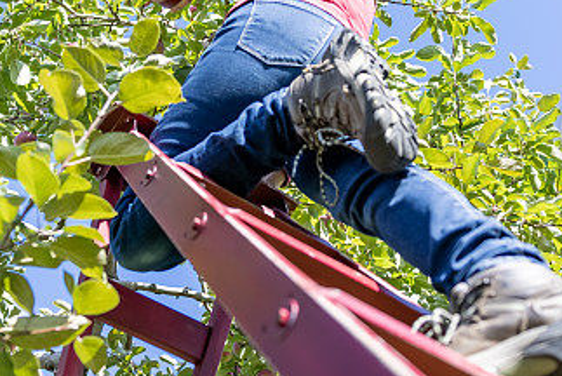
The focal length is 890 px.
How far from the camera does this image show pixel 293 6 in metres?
2.16

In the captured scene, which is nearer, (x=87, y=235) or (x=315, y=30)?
(x=87, y=235)

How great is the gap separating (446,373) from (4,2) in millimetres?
3369

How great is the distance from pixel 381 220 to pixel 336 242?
2764 mm

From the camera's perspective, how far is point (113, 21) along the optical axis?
13.6ft

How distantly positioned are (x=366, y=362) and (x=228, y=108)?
4.22 feet

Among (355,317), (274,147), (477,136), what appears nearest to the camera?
(355,317)

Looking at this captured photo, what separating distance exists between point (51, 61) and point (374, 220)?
2529 millimetres

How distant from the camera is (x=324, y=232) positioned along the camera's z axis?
4231 mm

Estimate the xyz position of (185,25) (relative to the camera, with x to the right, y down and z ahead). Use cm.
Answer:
(-50, -84, 453)

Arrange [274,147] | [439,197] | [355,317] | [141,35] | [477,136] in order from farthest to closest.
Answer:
[477,136] → [274,147] → [439,197] → [141,35] → [355,317]

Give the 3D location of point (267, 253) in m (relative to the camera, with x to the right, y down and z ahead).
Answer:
(-0.02, 0.08, 1.12)

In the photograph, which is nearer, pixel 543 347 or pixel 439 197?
pixel 543 347

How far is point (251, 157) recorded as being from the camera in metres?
1.81

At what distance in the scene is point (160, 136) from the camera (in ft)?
6.96

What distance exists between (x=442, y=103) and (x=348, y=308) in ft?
10.9

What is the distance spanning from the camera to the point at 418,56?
4115mm

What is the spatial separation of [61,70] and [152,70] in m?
0.12

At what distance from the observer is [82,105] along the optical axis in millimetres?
1103

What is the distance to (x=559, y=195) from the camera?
3.81 m

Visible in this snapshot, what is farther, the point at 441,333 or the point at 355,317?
the point at 441,333

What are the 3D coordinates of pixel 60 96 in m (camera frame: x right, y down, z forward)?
(-0.27, -0.11, 1.07)

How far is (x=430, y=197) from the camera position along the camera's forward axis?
4.88 ft
